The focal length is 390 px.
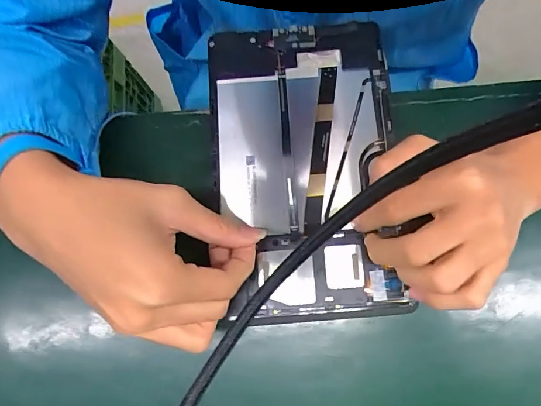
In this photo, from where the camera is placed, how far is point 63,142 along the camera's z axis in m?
0.277

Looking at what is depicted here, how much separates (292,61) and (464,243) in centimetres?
20.6

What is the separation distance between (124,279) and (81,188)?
65 millimetres

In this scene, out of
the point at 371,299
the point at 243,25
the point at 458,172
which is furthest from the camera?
the point at 243,25

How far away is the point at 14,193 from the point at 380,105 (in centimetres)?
26.5

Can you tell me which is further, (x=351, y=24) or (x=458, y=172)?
(x=351, y=24)

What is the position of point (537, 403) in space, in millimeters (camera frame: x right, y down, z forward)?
(206, 154, 281)

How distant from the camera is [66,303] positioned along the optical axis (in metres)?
0.334

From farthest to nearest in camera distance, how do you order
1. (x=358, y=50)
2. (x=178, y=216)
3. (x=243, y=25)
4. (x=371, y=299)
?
(x=243, y=25)
(x=358, y=50)
(x=371, y=299)
(x=178, y=216)

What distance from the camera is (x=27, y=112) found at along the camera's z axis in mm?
265

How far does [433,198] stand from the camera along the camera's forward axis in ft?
0.752

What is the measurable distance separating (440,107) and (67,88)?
0.305m

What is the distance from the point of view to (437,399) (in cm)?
30.1

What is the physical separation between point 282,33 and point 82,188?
8.23 inches

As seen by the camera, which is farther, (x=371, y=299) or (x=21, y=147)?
(x=371, y=299)

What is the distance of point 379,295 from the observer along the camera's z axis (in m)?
0.284

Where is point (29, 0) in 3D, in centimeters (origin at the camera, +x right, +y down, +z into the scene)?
(-19.2, -16.3, 32.6)

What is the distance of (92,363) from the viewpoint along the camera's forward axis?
53.3 centimetres

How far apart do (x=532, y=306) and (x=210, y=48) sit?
345mm

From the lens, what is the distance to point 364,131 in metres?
0.314

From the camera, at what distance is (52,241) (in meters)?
0.230

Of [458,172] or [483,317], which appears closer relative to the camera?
[458,172]

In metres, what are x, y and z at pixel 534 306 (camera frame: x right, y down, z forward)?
(0.214, 0.083, 0.296)
